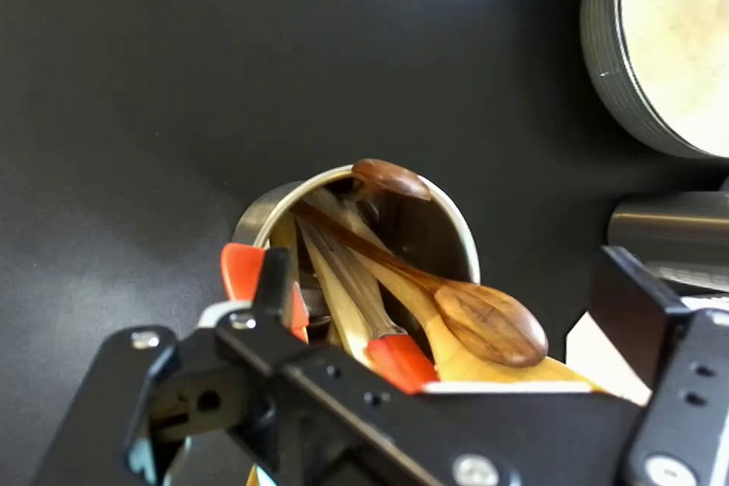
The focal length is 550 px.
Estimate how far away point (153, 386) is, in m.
0.097
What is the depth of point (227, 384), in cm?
11.4
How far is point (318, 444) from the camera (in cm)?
9.8
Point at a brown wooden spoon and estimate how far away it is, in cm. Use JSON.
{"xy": [493, 324], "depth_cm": 30.6}
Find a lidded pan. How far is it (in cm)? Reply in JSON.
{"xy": [691, 52], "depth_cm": 51.1}
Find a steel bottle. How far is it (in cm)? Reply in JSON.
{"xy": [721, 242], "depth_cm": 45.3}
